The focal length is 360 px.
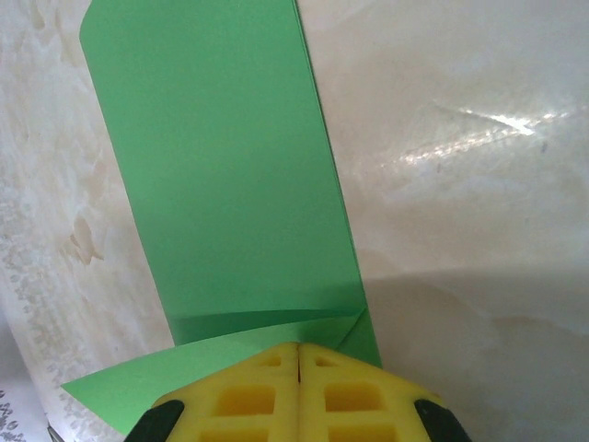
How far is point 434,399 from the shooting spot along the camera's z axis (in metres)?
0.064

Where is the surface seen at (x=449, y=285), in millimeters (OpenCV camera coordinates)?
(30, 12, 69)

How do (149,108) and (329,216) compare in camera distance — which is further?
(149,108)

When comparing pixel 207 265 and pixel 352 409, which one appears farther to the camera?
pixel 207 265

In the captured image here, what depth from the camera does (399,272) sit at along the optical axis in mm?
76

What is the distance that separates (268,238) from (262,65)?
43 millimetres

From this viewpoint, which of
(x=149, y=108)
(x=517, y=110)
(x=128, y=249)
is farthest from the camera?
(x=128, y=249)

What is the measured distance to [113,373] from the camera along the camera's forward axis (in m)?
0.121

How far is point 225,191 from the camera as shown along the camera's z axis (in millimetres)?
104

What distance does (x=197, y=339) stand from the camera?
14.0 centimetres

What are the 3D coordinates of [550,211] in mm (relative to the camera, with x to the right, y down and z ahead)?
(39, -2, 55)

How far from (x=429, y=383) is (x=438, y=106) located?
5.8cm

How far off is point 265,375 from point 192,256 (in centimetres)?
6.3

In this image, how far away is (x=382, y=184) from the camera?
72mm

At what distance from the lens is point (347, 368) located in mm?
75

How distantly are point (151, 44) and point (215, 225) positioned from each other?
0.188 ft

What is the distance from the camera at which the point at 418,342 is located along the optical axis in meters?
0.078

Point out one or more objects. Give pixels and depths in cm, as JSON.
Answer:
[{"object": "sheet", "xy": [222, 165], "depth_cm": 10.1}]
